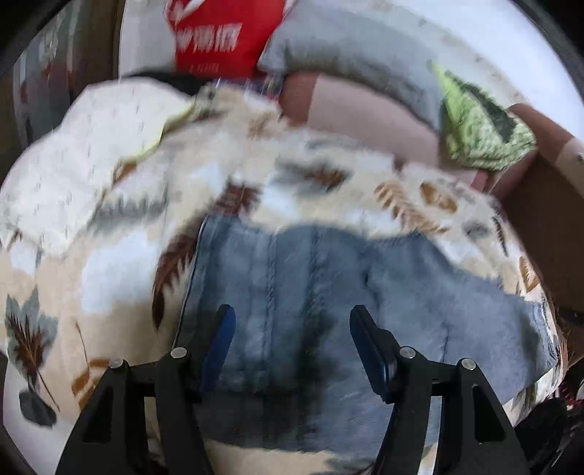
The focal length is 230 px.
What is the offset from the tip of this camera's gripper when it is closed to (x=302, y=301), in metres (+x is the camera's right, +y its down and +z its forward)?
(0.009, 0.002, 0.028)

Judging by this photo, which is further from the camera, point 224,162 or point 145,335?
point 224,162

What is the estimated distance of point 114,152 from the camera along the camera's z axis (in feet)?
0.818

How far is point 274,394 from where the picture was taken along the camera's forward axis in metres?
0.115

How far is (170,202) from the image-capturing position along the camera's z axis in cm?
20.2

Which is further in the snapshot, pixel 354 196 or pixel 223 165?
pixel 354 196

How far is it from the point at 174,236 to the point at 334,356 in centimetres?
16.2

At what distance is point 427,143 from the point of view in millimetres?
540

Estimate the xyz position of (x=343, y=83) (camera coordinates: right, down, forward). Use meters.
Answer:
(0.148, -0.475, 0.492)

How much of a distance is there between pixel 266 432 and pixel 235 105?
0.637 metres

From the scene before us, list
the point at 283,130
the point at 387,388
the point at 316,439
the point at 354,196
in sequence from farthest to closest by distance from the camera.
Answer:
1. the point at 283,130
2. the point at 354,196
3. the point at 316,439
4. the point at 387,388

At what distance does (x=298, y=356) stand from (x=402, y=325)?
0.102 m

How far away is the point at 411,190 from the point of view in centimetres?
41.8

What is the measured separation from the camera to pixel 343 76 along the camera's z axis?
0.479 meters

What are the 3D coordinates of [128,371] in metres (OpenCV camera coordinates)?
(-0.059, 0.044, 0.057)

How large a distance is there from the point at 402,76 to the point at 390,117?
141mm

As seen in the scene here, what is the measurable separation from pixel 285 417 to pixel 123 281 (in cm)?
17.2

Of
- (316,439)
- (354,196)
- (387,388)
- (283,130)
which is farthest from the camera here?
(283,130)

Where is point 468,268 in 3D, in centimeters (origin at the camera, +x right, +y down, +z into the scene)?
(29.6, 2.8, 28.8)

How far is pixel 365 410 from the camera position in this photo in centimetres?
11.4

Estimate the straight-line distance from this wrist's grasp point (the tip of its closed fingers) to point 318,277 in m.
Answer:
0.048

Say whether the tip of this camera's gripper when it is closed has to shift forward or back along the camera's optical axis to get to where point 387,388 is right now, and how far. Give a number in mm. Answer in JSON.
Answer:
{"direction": "back", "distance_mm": 70}

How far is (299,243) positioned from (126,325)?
0.527 ft

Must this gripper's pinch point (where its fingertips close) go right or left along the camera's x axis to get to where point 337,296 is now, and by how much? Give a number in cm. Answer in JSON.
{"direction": "right", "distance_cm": 3.5}

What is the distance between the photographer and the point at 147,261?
177 mm

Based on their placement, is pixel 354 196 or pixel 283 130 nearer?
pixel 354 196

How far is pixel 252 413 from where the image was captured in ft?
0.342
